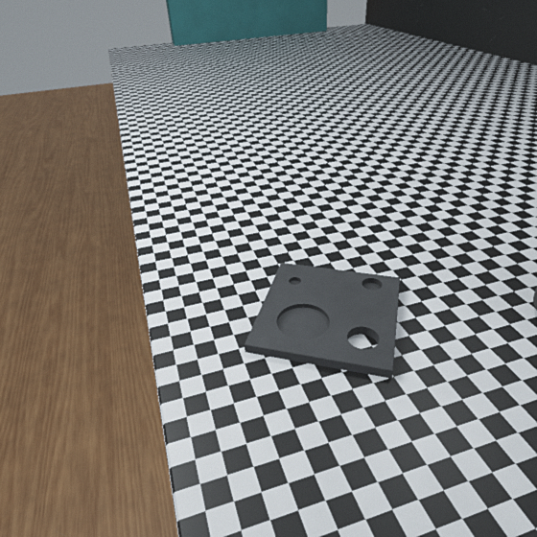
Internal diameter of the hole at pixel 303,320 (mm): 45
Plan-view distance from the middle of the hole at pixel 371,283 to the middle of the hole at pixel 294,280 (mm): 72
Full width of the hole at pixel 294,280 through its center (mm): 12
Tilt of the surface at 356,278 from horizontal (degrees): 1
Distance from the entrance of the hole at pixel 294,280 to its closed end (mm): 4
